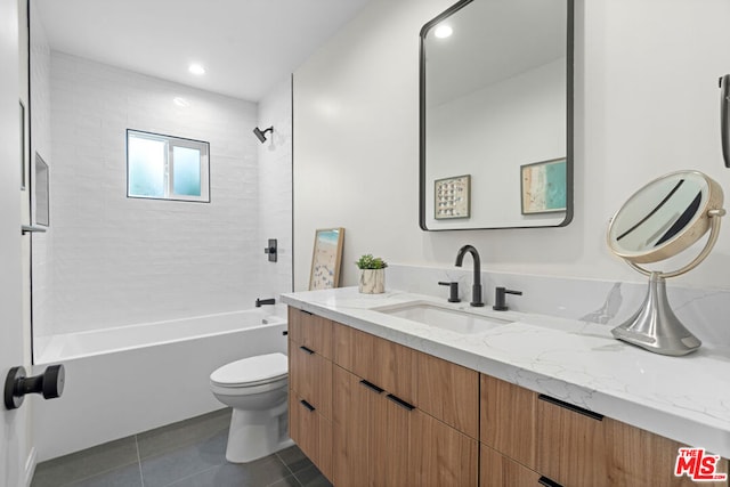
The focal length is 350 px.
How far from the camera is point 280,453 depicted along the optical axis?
6.51 ft

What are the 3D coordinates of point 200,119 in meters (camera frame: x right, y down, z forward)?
(-1.60, -1.21, 3.36)

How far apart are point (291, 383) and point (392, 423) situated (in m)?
0.81

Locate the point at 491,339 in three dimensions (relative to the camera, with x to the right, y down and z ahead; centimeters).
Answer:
(35, 26, 95)

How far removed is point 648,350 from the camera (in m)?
0.84

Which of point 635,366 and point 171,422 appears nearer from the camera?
point 635,366

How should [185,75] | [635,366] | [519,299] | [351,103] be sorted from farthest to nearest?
1. [185,75]
2. [351,103]
3. [519,299]
4. [635,366]

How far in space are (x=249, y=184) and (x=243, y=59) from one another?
1.24 m

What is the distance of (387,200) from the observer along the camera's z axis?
2.02 metres

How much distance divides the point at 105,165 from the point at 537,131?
3.27 meters

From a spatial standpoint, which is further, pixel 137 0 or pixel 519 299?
pixel 137 0

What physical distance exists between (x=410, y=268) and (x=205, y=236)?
2.42 m

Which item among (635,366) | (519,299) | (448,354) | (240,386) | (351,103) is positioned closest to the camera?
(635,366)

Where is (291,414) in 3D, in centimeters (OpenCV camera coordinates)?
(-37, 86, 174)

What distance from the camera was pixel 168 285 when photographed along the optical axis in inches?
126

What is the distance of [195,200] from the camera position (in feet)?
11.2

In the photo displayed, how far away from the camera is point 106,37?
2.50 m

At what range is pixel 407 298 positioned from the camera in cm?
167

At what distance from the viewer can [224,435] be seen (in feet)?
7.24

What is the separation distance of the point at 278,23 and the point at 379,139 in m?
1.12

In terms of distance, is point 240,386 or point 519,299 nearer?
point 519,299

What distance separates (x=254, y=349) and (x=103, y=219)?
1697mm

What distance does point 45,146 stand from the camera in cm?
242
